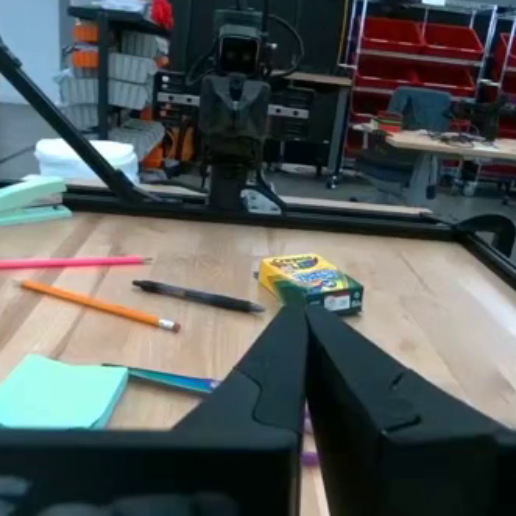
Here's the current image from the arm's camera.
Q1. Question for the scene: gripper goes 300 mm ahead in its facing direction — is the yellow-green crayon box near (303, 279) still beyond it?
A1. yes

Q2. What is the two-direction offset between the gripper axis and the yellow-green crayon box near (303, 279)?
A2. right 41 mm, down 165 mm

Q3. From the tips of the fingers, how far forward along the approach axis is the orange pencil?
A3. 340 mm

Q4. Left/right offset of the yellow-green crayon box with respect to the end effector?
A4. right 41 mm

